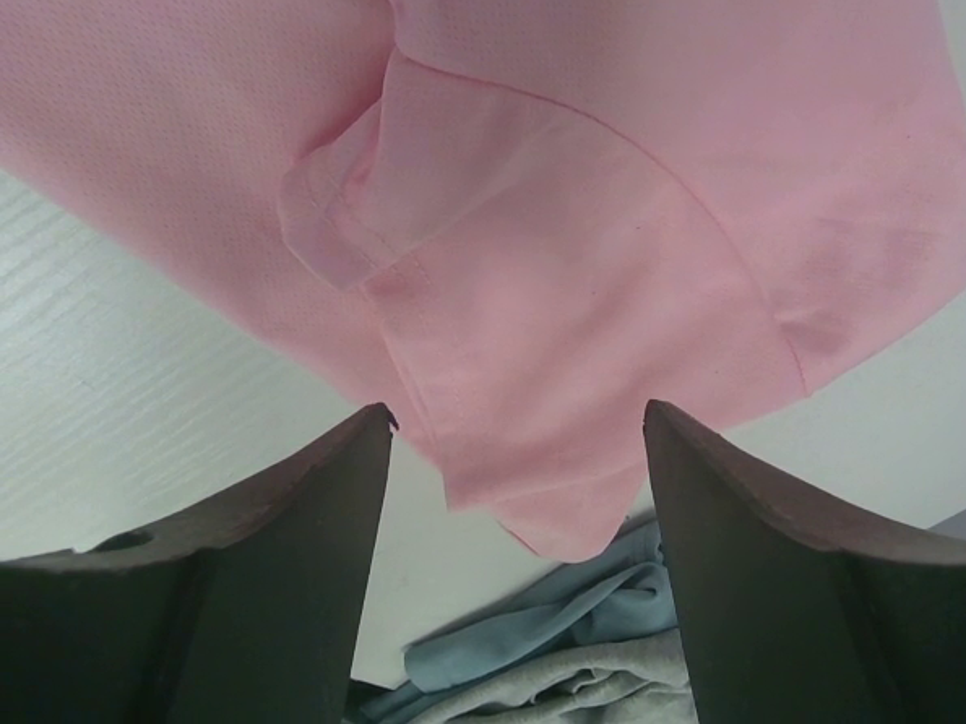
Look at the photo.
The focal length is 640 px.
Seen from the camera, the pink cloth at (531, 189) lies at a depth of 17 centimeters.
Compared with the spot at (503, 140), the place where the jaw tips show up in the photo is lower.
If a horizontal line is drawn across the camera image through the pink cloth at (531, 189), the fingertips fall below it.
